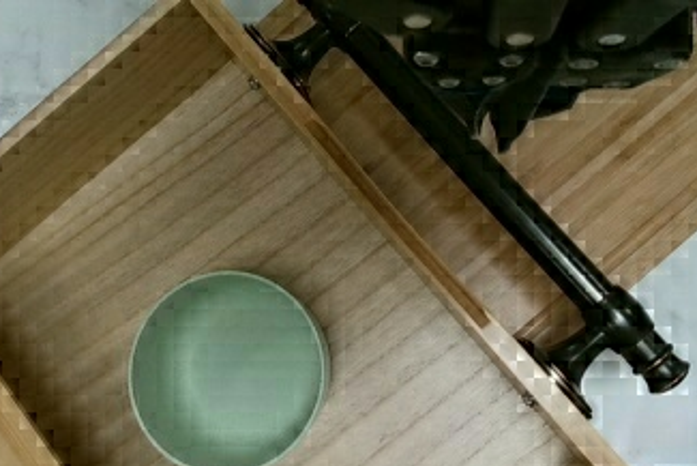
<question>What is the true 3D distance from the bowl seen at (228, 372) to the handle seen at (500, 198), in millimetres?</question>
<answer>200 mm</answer>
<question>What's the actual width across the bowl, in millimetres?</question>
<answer>117 mm</answer>
<question>Tell me the distance from the viewpoint to the bowl. [millimetres]</question>
<answer>418 mm</answer>
